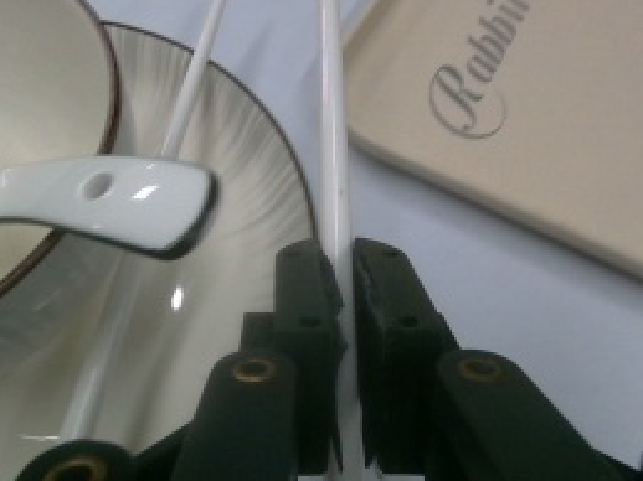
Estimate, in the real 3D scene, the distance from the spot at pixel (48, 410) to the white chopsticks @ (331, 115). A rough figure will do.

Approx. 5 in.

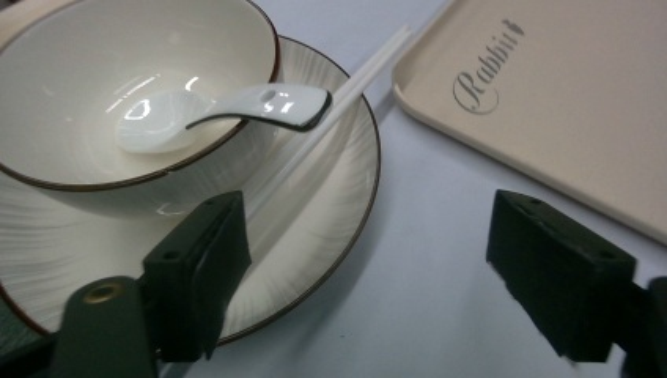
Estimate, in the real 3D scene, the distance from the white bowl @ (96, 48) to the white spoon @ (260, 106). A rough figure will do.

Approx. 4 in.

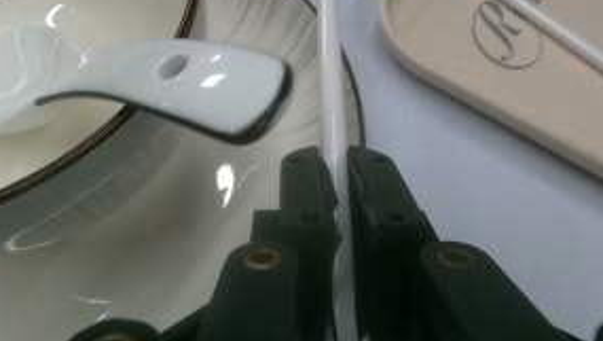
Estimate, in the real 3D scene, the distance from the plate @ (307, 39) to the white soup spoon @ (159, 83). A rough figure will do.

Approx. 4 in.

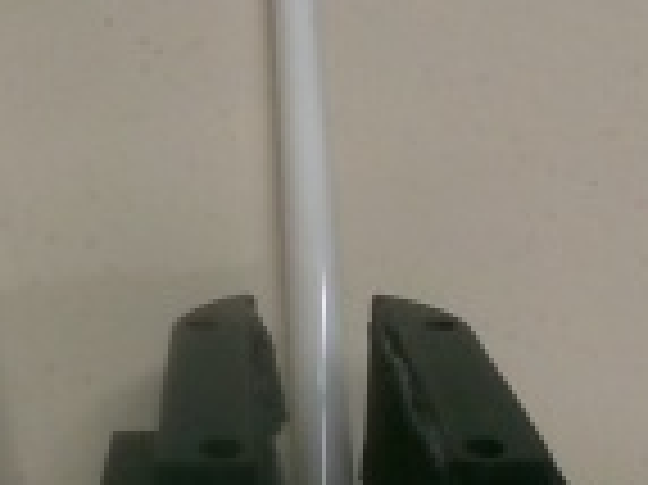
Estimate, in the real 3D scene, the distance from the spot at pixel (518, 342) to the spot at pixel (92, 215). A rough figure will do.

Approx. 2 in.

